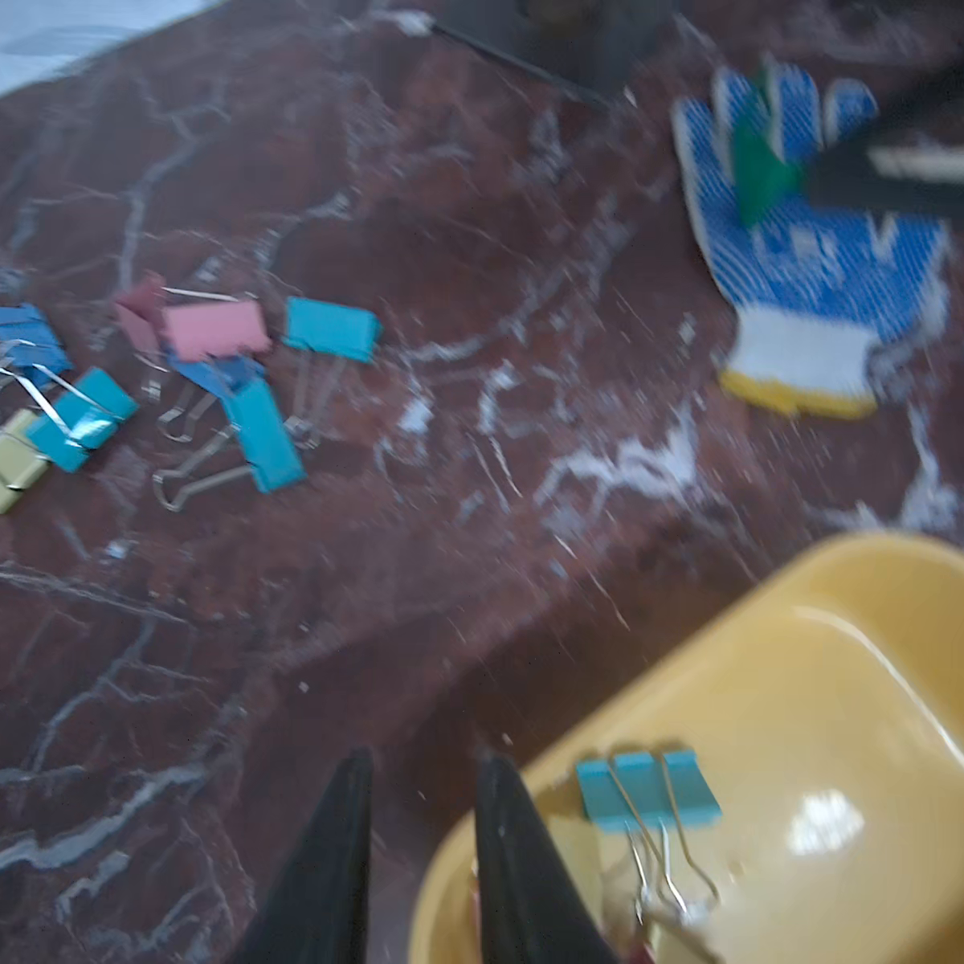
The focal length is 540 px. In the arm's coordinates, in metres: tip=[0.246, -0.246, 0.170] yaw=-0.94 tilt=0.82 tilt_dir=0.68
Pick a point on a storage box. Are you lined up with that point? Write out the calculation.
Storage box: pixel (905, 667)
Where the gripper would land if it went straight down: (441, 727)
Error right in the image ≈ 0.204 m
Error up in the image ≈ 0.023 m
Image right, in the arm's axes = (cos(yaw), sin(yaw)) = (cos(-0.94), sin(-0.94)) = (0.590, -0.808)
Image up, in the arm's axes = (-sin(yaw), cos(yaw)) = (0.808, 0.590)
Move = error right * image right + error up * image up = 0.204 * (0.590, -0.808) + 0.023 * (0.808, 0.590) = (0.139, -0.151) m
Target = tip + move = (0.246, -0.246) + (0.139, -0.151) = (0.385, -0.397) m
Distance to move = sqrt(0.139^2 + (-0.151)^2) = 0.205 m
Lined up (within 0.02 m)? 0.205 >= 0.02, so no
